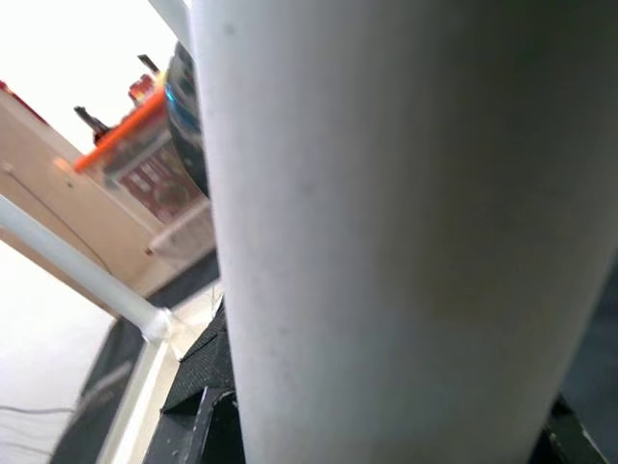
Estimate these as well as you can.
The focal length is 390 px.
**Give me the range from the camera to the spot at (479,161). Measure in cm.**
~4.4 centimeters

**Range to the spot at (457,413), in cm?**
~5.8 centimeters

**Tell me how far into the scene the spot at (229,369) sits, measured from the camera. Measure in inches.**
~2.7 inches

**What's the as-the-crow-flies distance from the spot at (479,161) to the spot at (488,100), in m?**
~0.007 meters

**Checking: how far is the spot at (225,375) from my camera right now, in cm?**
~6.7 centimeters

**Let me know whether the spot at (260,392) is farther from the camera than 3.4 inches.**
no

